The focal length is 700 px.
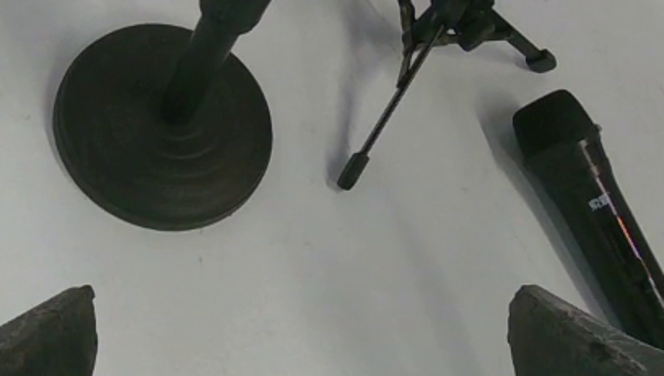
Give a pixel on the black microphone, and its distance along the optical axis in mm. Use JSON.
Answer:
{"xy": [607, 231], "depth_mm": 422}

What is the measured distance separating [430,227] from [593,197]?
0.101 metres

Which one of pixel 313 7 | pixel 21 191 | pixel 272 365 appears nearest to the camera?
pixel 21 191

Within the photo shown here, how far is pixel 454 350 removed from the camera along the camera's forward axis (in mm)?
387

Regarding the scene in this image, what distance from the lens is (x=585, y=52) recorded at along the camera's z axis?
1.720 ft

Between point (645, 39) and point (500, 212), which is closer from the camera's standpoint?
point (500, 212)

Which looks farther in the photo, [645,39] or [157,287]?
[645,39]

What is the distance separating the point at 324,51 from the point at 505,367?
0.695 feet

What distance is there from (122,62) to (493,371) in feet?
0.852

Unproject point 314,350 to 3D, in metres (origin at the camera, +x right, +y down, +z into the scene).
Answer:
(-0.009, 0.083, 0.352)

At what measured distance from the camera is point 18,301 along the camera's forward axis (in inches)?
11.84

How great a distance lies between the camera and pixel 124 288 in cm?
32.3

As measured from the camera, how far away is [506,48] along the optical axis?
491 mm

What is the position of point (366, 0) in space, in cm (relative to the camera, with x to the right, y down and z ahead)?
(2.2, -11.9, 45.1)

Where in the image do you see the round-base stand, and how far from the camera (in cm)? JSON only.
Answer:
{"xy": [163, 132], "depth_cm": 34.2}

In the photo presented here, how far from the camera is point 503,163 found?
45.2cm

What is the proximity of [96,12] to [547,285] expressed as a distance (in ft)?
0.999

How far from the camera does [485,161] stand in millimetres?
445

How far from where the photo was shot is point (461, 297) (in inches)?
15.79
